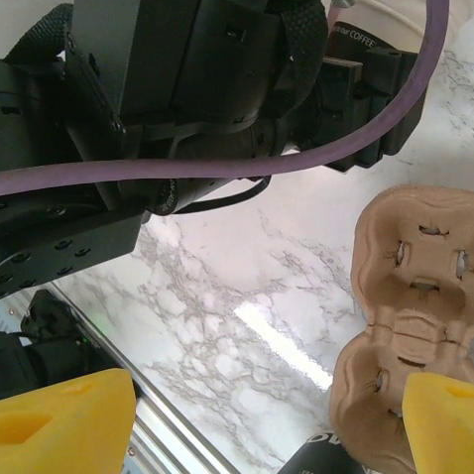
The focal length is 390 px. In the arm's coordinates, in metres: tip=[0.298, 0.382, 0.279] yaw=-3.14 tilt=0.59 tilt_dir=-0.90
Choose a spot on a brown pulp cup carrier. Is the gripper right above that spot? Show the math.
Brown pulp cup carrier: pixel (435, 250)
Going straight down, the gripper lands at: (383, 293)
Gap right in the image ≈ 0.038 m
Gap up in the image ≈ 0.033 m
Image right, in the arm's axes = (cos(yaw), sin(yaw)) = (cos(-3.14), sin(-3.14)) = (-1.000, -0.002)
Image up, in the arm's axes = (-sin(yaw), cos(yaw)) = (0.002, -1.000)
Move = gap right · image right + gap up · image up = 0.038 · (-1.000, -0.002) + 0.033 · (0.002, -1.000) = (-0.038, -0.033) m
Goal = tip + move = (0.298, 0.382) + (-0.038, -0.033) = (0.260, 0.349) m
Distance to move = √((-0.038)² + (-0.033)²) = 0.050 m
Lined up (within 0.02 m)? 0.050 ≥ 0.02, so no
